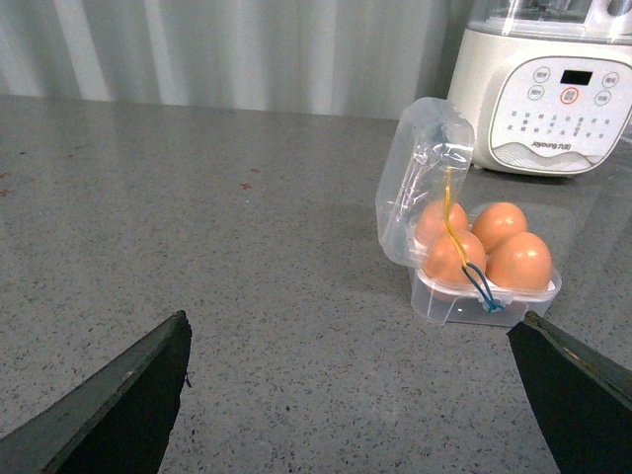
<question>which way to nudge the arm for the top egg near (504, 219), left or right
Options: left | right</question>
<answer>right</answer>
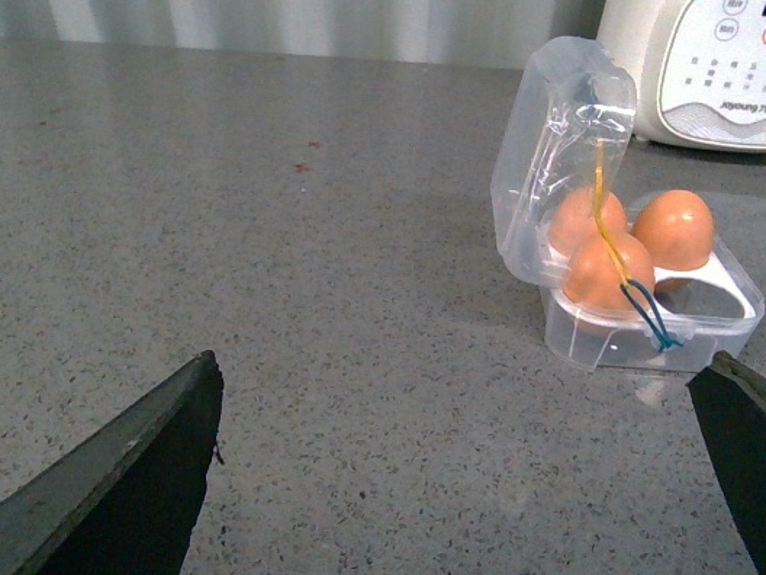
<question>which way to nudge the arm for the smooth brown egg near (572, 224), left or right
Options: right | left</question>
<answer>right</answer>
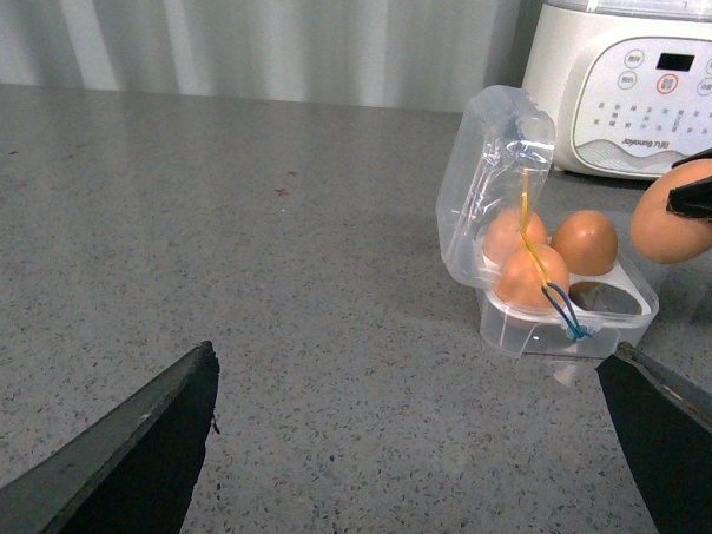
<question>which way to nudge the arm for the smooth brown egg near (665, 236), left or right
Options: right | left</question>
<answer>right</answer>
